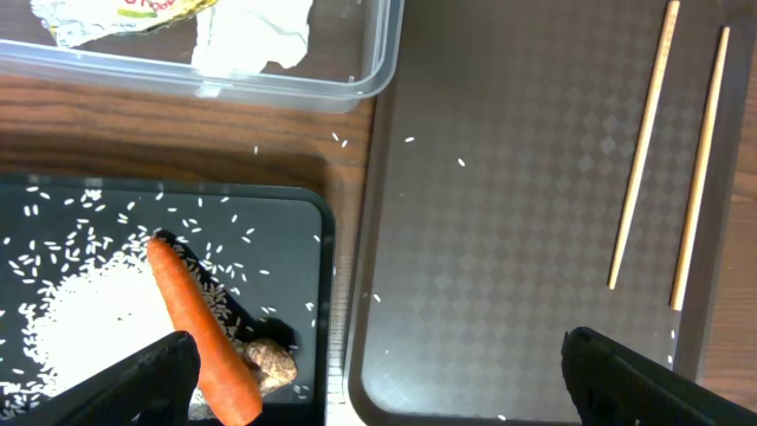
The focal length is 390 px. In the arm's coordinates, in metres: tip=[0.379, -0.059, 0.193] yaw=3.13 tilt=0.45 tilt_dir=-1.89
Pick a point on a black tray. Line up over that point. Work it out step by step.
Black tray: pixel (513, 96)
Going straight down, the gripper lands at: (342, 250)
Error right in the image ≈ 0.135 m
Error up in the image ≈ 0.122 m
Image right, in the arm's axes = (cos(yaw), sin(yaw)) = (cos(3.13), sin(3.13)) = (-1.000, 0.012)
Image up, in the arm's axes = (-sin(yaw), cos(yaw)) = (-0.012, -1.000)
Move = error right * image right + error up * image up = 0.135 * (-1.000, 0.012) + 0.122 * (-0.012, -1.000) = (-0.136, -0.120) m
New position = tip + move = (0.379, -0.059) + (-0.136, -0.120) = (0.243, -0.179) m
Distance to move = sqrt((-0.136)^2 + (-0.120)^2) = 0.181 m
Lined up to begin with (within 0.02 m)? 0.181 >= 0.02, so no
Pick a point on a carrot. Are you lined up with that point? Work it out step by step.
Carrot: pixel (227, 380)
Going straight down, the gripper lands at: (342, 250)
Error right in the image ≈ -0.074 m
Error up in the image ≈ -0.077 m
Image right, in the arm's axes = (cos(yaw), sin(yaw)) = (cos(3.13), sin(3.13)) = (-1.000, 0.012)
Image up, in the arm's axes = (-sin(yaw), cos(yaw)) = (-0.012, -1.000)
Move = error right * image right + error up * image up = -0.074 * (-1.000, 0.012) + (-0.077) * (-0.012, -1.000) = (0.075, 0.076) m
New position = tip + move = (0.379, -0.059) + (0.075, 0.076) = (0.454, 0.017) m
Distance to move = sqrt(0.075^2 + 0.076^2) = 0.107 m
Lined up (within 0.02 m)? 0.107 >= 0.02, so no
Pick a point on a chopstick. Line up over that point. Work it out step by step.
Chopstick: pixel (658, 88)
Going straight down, the gripper lands at: (342, 250)
Error right in the image ≈ 0.262 m
Error up in the image ≈ 0.134 m
Image right, in the arm's axes = (cos(yaw), sin(yaw)) = (cos(3.13), sin(3.13)) = (-1.000, 0.012)
Image up, in the arm's axes = (-sin(yaw), cos(yaw)) = (-0.012, -1.000)
Move = error right * image right + error up * image up = 0.262 * (-1.000, 0.012) + 0.134 * (-0.012, -1.000) = (-0.264, -0.131) m
New position = tip + move = (0.379, -0.059) + (-0.264, -0.131) = (0.115, -0.190) m
Distance to move = sqrt((-0.264)^2 + (-0.131)^2) = 0.295 m
Lined up to begin with (within 0.02 m)? 0.295 >= 0.02, so no
